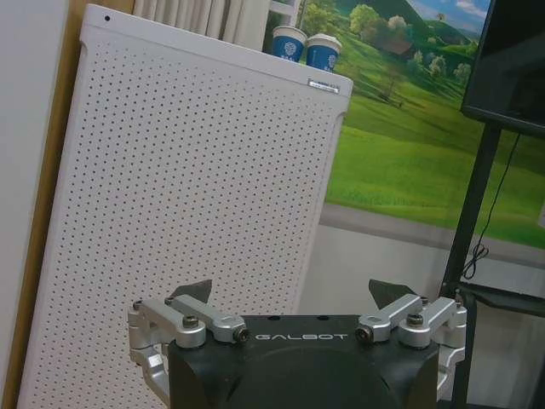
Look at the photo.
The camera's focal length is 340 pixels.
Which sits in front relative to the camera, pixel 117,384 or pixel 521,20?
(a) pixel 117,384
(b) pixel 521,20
(a) pixel 117,384
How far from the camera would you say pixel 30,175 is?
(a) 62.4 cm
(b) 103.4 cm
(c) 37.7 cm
(a) 62.4 cm
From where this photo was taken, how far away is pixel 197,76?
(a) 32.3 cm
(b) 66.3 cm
(b) 66.3 cm
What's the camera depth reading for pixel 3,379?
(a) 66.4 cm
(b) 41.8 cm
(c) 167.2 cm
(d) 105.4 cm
(a) 66.4 cm
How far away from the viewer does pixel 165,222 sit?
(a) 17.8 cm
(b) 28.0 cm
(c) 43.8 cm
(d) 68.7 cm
(d) 68.7 cm
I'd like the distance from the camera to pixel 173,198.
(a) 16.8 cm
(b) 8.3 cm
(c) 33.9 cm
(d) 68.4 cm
(d) 68.4 cm
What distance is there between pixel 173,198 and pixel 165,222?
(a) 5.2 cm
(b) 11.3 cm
(a) 5.2 cm
